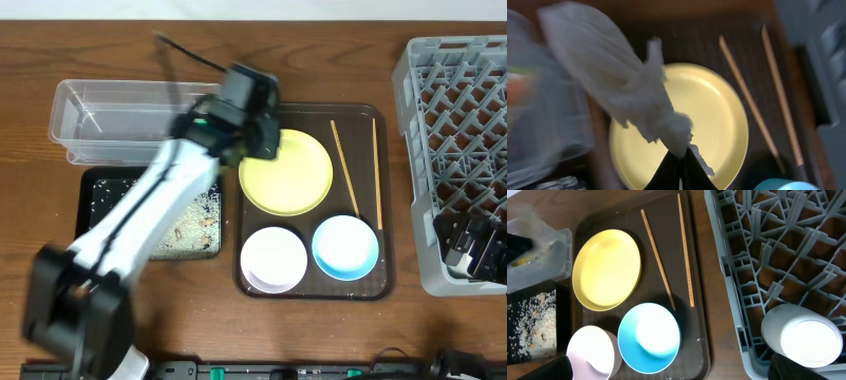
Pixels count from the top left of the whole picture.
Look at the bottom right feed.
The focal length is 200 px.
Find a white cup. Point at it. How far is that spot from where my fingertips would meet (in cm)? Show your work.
Where the fingertips would meet: at (665, 372), depth: about 9.5 cm
White cup: at (804, 337), depth: about 20.6 cm
Forward = object depth - fingertip depth = 20.6 - 9.5 = 11.1 cm
Right of the fingertips: about 14.4 cm
Down from the fingertips: about 0.5 cm
Distance = sqrt(forward^2 + right^2 + down^2) = sqrt(11.1^2 + 14.4^2 + 0.5^2) = 18.2 cm
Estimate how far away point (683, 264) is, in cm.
38.3
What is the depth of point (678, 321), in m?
0.370
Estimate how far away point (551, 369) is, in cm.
8.2
